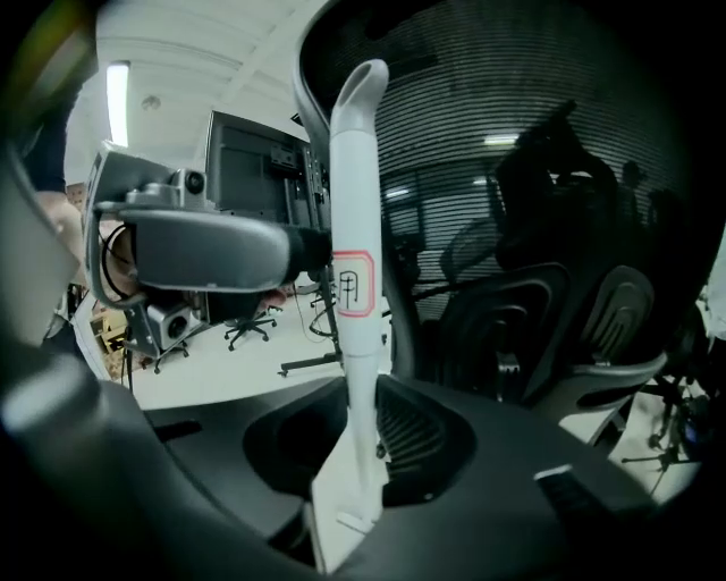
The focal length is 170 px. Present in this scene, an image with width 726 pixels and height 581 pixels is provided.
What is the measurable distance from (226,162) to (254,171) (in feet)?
0.520

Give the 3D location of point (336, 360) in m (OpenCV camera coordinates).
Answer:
(-0.177, 0.518, 1.163)

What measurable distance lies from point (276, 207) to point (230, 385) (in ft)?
4.408

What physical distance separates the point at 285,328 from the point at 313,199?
5.306ft

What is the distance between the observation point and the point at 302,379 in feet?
3.655

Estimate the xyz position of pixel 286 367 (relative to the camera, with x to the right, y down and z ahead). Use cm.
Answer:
(-53.9, 57.3, 111.6)

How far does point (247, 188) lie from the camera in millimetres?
712

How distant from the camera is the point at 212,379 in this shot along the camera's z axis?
107.8cm

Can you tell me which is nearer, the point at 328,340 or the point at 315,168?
the point at 315,168

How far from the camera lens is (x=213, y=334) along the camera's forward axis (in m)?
1.954

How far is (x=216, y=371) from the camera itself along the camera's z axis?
118.9 cm

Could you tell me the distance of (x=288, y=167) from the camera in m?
0.811

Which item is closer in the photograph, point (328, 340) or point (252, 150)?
point (252, 150)

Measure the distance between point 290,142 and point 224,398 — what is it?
5.977ft

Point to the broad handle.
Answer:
(360, 380)

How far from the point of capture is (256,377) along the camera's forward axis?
114.4 cm

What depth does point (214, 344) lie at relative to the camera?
1676mm
